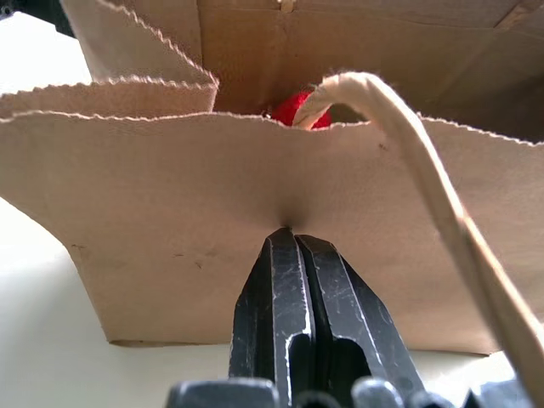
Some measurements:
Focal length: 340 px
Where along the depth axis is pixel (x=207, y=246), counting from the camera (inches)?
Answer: 3.9 inches.
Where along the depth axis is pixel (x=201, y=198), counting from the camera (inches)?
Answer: 3.3 inches.
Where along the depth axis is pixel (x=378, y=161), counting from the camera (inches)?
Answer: 3.0 inches.
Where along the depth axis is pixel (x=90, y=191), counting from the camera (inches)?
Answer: 3.1 inches.
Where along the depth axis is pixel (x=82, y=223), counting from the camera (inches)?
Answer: 3.5 inches.
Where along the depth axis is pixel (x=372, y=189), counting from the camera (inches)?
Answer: 3.3 inches.
